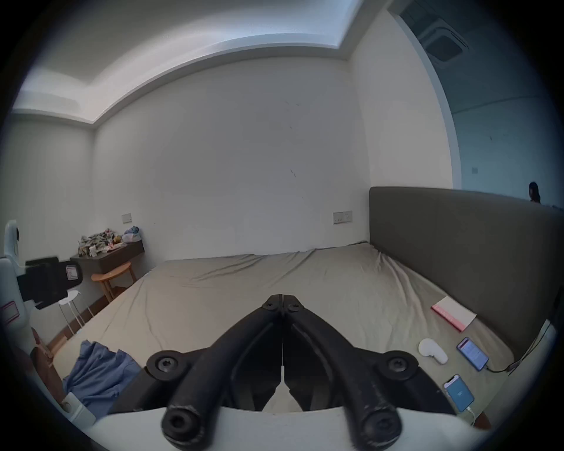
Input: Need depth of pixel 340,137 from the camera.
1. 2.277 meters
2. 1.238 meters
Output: 2. 1.238 meters
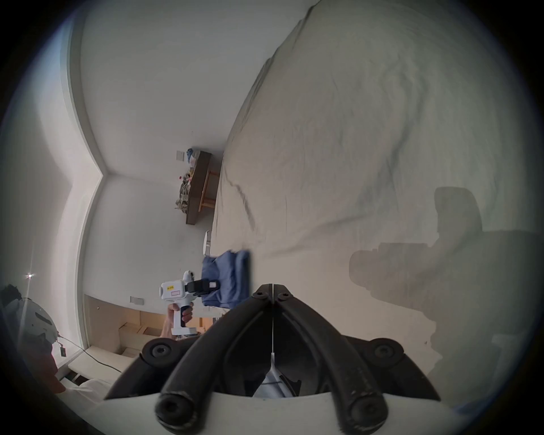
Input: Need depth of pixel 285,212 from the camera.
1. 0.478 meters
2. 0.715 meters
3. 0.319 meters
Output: 3. 0.319 meters
